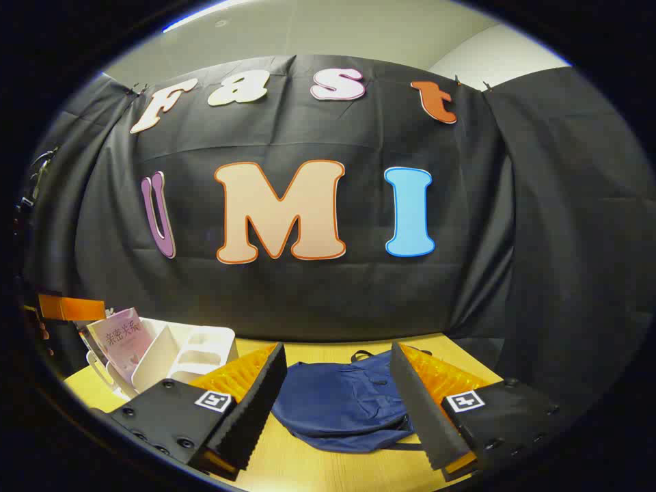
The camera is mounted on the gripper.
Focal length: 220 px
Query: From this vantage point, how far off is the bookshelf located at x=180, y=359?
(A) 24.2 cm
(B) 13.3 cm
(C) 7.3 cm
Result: A
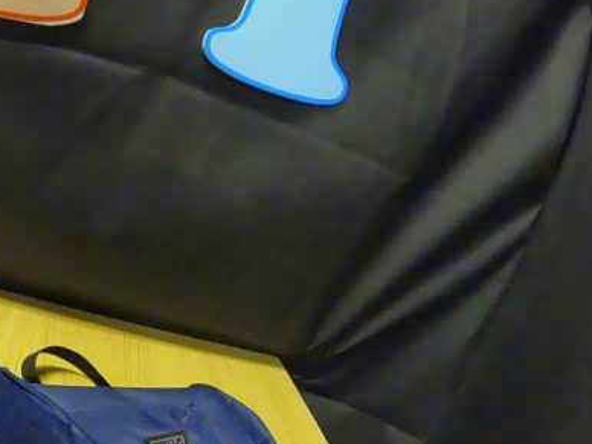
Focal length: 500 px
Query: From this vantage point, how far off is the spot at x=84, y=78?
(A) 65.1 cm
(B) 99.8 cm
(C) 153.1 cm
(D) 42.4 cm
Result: D
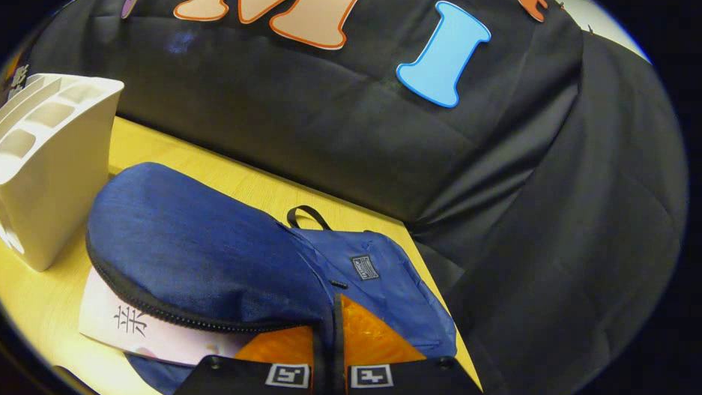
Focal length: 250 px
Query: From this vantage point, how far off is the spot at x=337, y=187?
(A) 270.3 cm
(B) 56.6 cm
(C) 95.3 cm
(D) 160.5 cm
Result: B
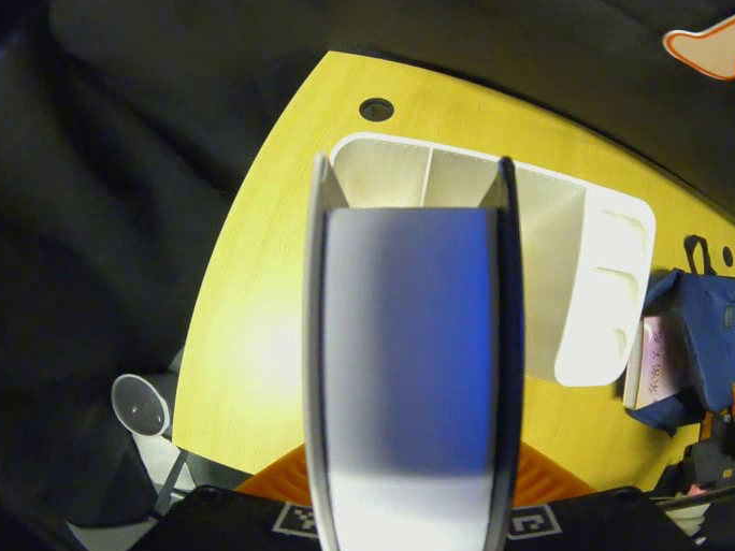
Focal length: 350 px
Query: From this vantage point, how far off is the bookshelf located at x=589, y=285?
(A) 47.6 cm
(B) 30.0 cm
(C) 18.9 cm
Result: B
